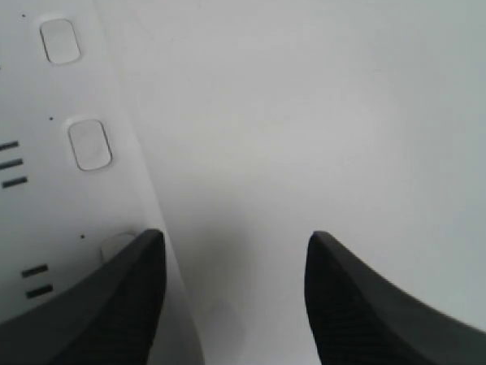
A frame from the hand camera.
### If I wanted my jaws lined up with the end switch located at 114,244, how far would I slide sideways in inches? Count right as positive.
-1.5

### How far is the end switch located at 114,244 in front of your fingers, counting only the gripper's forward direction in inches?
0.5

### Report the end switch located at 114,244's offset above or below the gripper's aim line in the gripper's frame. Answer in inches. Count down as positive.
-0.2

